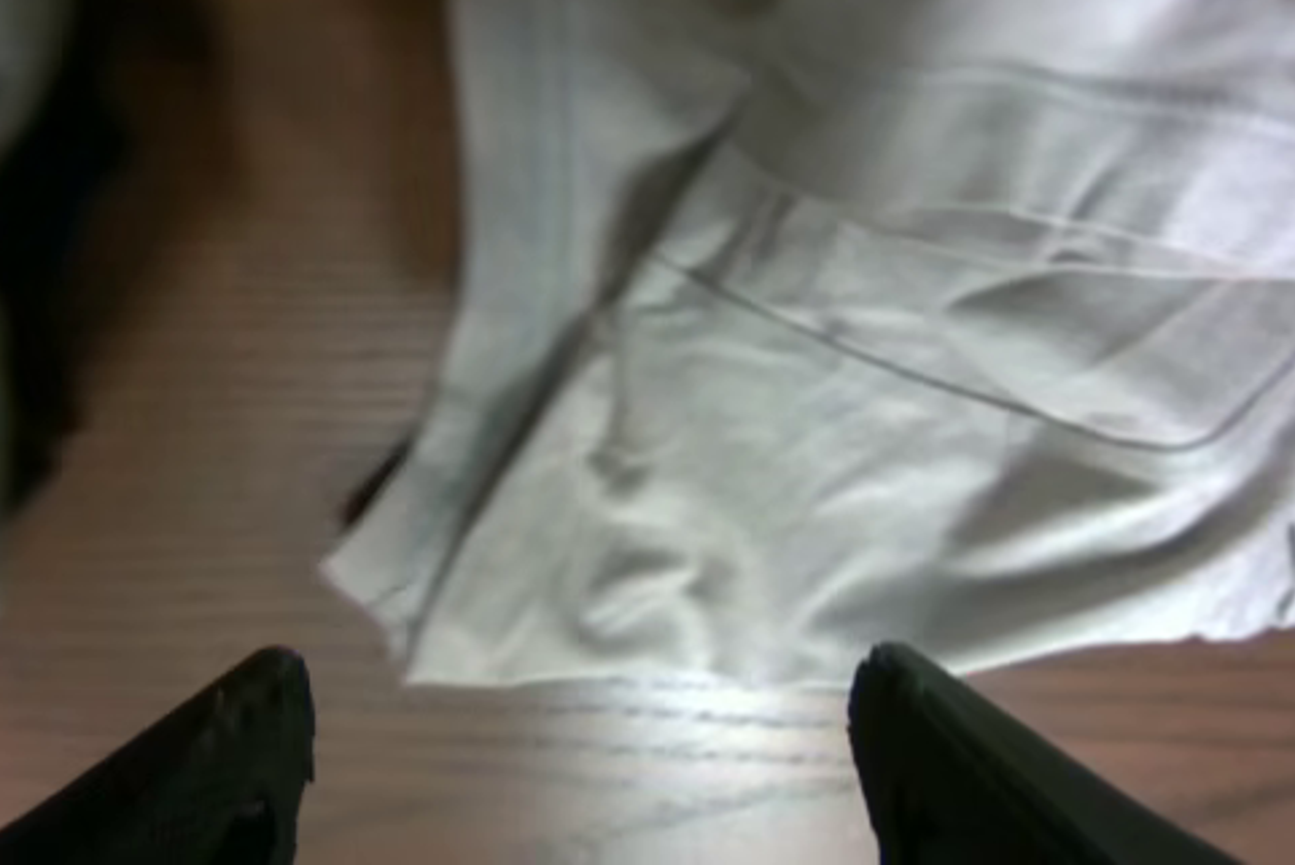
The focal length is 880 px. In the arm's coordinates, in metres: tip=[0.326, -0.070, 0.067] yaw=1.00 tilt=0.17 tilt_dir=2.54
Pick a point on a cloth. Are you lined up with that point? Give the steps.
Cloth: pixel (940, 367)
Where the gripper would land: (578, 440)
Gap right in the image ≈ 0.069 m
Gap up in the image ≈ 0.015 m
Image right, in the arm's axes = (cos(yaw), sin(yaw)) = (cos(1.00), sin(1.00)) = (0.540, 0.841)
Image up, in the arm's axes = (-sin(yaw), cos(yaw)) = (-0.841, 0.540)
Move = gap right × image right + gap up × image up = 0.069 × (0.540, 0.841) + 0.015 × (-0.841, 0.540) = (0.025, 0.066) m
Target = tip + move = (0.326, -0.070) + (0.025, 0.066) = (0.351, -0.004) m
Distance to move = √(0.025² + 0.066²) = 0.071 m
Lined up (within 0.02 m)? 0.071 ≥ 0.02, so no
